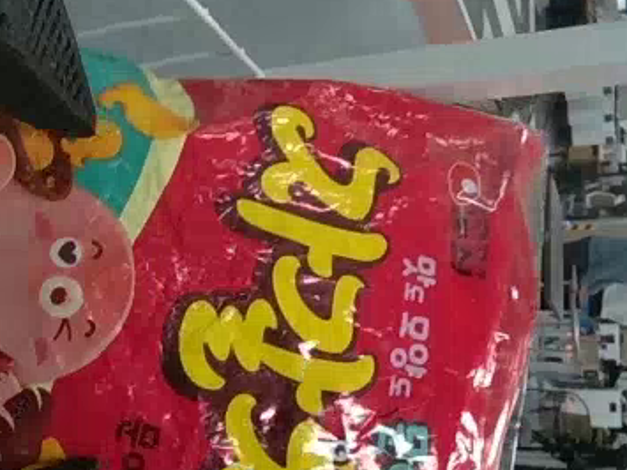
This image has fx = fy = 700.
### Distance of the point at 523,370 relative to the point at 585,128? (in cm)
622.9 centimetres

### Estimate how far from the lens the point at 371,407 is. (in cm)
18.9 centimetres

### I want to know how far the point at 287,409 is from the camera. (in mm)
184 millimetres

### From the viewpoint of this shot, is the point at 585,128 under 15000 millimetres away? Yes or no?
yes

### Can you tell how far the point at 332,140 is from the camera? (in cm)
21.2 centimetres

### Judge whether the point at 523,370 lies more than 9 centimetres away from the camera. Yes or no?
yes

